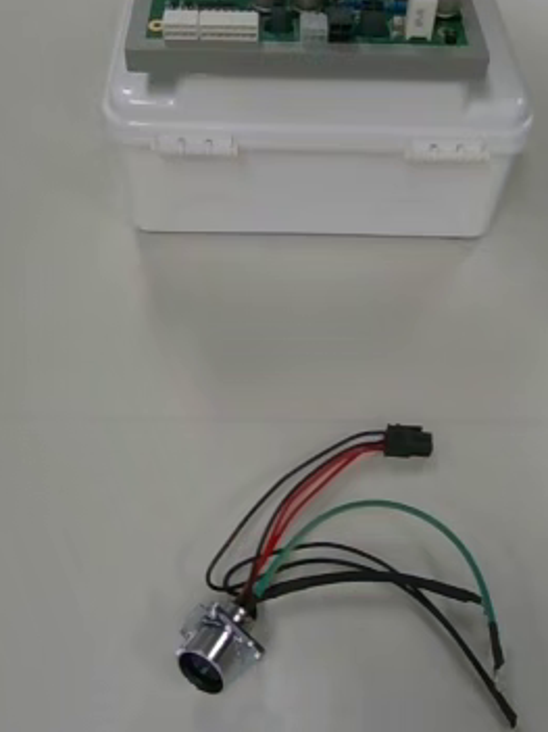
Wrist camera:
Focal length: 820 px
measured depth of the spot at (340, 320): 49.5 centimeters.
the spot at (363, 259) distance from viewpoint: 52.3 centimeters.
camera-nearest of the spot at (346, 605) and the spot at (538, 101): The spot at (346, 605).
